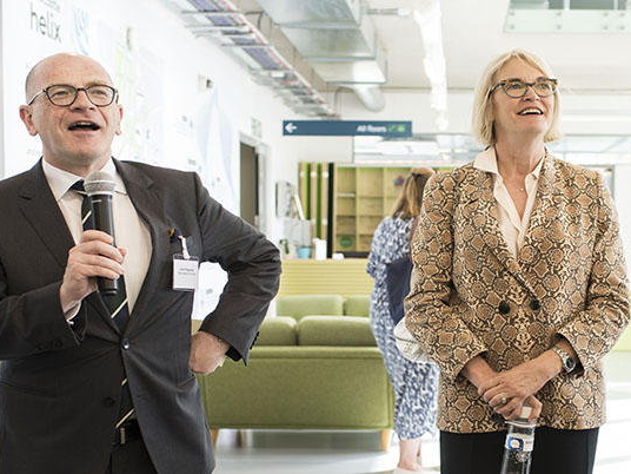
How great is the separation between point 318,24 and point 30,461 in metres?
6.21

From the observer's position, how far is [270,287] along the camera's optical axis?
1888 millimetres

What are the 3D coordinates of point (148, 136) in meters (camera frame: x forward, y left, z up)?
(6.42, 1.39, 0.84)

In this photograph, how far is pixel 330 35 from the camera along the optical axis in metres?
7.96

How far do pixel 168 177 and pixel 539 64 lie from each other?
1.04m

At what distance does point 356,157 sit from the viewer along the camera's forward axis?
15434 mm

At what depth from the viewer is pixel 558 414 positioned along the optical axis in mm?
1906

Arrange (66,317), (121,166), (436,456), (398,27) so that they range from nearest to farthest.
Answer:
(66,317)
(121,166)
(436,456)
(398,27)

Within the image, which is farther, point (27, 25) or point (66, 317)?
point (27, 25)

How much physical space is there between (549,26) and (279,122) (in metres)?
4.87

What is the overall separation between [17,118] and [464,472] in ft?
10.8

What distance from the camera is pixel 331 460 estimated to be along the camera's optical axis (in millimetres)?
5255

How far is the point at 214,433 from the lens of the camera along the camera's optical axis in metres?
5.63

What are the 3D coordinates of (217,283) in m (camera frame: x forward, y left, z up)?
(8.74, 1.11, -0.53)

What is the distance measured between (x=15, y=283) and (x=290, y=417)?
161 inches

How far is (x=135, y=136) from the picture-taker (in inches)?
241

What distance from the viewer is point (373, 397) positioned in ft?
17.6

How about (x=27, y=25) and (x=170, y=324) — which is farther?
(x=27, y=25)

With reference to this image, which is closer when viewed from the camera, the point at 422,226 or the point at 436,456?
the point at 422,226

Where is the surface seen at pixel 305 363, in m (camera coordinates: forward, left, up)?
(5.36, 0.07, -0.87)

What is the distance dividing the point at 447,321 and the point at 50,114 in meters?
1.07

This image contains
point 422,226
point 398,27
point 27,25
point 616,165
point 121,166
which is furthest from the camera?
point 616,165

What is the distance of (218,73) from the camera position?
908 centimetres
